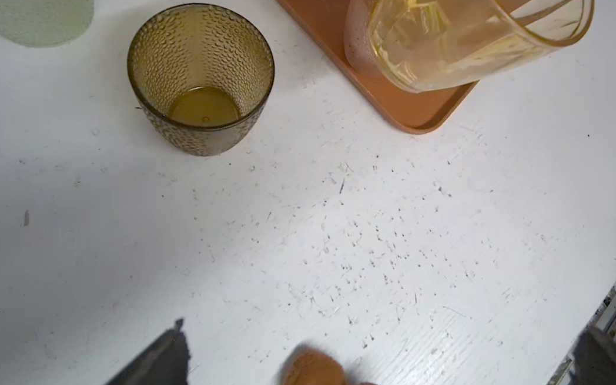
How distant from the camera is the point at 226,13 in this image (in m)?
0.232

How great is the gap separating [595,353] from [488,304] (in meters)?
0.248

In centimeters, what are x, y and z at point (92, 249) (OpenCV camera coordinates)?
(-12.2, 2.8, 26.7)

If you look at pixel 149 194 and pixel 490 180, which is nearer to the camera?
pixel 149 194

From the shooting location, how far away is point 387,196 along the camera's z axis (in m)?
0.313

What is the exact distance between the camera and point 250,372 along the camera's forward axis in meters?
0.269

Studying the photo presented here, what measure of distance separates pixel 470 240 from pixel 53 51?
32.8 centimetres

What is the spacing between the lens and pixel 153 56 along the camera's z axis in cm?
24.3

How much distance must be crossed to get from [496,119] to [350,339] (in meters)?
0.229

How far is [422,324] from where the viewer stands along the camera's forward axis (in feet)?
0.975

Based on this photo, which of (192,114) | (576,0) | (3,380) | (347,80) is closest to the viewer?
(576,0)

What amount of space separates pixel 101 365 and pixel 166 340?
18.2 centimetres

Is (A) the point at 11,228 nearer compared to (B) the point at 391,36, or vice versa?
(B) the point at 391,36

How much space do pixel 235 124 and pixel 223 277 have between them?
103 millimetres

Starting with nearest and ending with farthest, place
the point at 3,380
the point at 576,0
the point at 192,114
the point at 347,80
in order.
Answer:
the point at 576,0 < the point at 3,380 < the point at 192,114 < the point at 347,80

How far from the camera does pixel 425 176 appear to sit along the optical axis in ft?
1.068

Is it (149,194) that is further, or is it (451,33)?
(149,194)

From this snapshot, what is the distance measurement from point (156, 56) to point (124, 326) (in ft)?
0.478

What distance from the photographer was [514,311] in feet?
1.036

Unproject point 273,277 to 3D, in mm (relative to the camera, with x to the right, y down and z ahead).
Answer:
(-20, 50, 284)

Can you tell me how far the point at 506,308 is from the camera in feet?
1.033

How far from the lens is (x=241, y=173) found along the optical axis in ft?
0.962

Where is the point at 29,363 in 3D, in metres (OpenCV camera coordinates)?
(-0.139, 0.078, 0.251)
